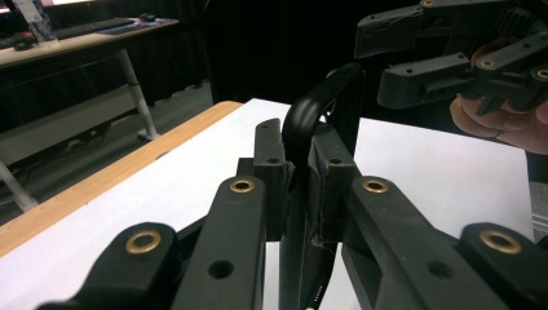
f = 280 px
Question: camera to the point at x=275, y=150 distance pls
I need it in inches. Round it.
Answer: Roughly 4 inches.

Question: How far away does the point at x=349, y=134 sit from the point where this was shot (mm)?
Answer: Estimated at 145 millimetres.

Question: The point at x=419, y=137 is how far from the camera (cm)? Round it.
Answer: Depth: 47 centimetres.

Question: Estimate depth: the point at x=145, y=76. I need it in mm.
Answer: Roughly 2187 millimetres.

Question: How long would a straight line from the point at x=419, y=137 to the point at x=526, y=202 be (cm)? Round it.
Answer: Close to 17 centimetres.

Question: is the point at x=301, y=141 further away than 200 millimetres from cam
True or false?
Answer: False.

